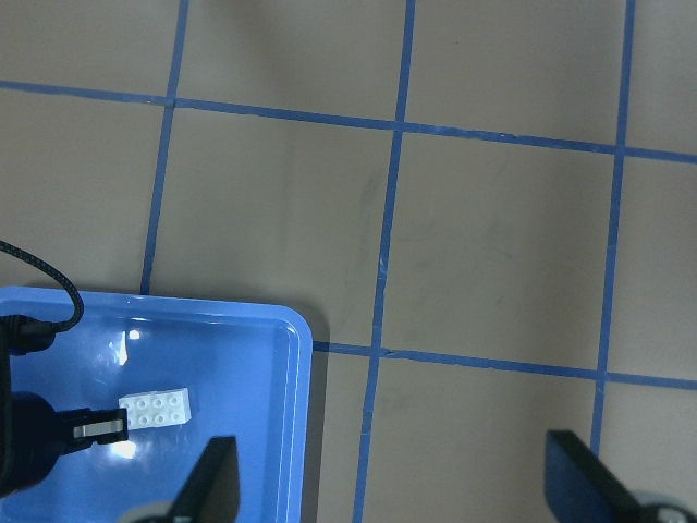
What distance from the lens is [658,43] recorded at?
1.783 ft

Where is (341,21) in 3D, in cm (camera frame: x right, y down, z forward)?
(-1.0, -25.7, 54.1)

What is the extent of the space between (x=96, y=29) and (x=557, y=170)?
20.20 inches

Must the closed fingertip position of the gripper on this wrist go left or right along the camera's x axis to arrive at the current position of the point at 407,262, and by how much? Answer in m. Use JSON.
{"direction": "right", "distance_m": 0.048}

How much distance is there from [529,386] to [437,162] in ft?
0.833

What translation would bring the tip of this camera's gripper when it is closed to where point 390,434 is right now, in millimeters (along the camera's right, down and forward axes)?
(29, 122, 366)

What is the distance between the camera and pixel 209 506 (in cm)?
11.7

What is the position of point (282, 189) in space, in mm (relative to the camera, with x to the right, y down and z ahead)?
(-72, -76, 534)

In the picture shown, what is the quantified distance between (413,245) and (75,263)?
0.355m

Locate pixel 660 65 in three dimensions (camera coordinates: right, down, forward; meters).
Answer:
(0.334, -0.211, 0.542)

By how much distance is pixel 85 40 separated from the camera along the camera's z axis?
53.8 centimetres

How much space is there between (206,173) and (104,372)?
232 millimetres

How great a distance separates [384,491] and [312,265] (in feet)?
0.810

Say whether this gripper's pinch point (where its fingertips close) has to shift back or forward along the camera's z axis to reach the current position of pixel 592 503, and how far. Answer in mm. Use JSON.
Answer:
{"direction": "back", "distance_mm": 44}

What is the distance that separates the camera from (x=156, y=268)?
53.1cm

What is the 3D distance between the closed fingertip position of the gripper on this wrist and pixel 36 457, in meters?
0.323

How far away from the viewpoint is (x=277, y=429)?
0.524m

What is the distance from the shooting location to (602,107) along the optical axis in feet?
1.773

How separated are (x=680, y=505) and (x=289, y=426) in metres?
0.417

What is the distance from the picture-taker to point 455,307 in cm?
53.2

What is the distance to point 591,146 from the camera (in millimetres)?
539

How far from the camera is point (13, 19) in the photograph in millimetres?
538
